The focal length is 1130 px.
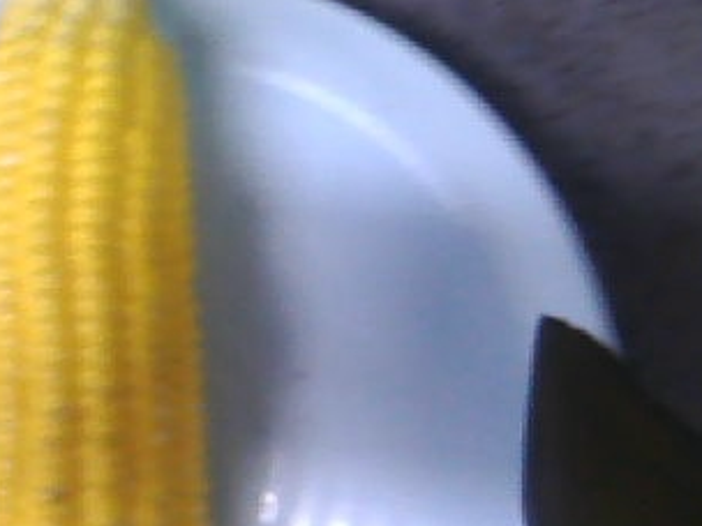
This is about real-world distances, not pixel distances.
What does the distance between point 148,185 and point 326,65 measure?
0.04m

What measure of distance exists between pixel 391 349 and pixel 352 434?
1.7 centimetres

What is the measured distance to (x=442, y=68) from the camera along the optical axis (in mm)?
219

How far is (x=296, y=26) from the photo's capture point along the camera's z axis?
0.20m

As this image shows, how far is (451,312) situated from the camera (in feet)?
0.69

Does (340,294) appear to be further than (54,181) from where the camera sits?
Yes

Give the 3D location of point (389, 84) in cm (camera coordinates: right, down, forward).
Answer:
(0.7, -3.2, 20.3)

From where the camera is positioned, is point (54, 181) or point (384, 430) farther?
point (384, 430)

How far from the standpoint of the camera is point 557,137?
0.22m

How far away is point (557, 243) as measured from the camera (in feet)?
0.65

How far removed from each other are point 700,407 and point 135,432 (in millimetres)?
102

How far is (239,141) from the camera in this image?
0.706 ft

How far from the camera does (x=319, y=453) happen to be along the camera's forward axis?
21.7 centimetres

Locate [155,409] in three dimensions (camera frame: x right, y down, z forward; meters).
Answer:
(-0.031, 0.023, 0.181)

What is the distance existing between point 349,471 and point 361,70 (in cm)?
7.4

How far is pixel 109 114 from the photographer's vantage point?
178 millimetres

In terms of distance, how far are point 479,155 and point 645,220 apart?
36 millimetres

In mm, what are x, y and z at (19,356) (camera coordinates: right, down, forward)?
(-51, 14, 173)

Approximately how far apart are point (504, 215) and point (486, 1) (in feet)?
0.15

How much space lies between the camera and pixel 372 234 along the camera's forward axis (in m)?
0.21

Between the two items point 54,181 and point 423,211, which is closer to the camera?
point 54,181
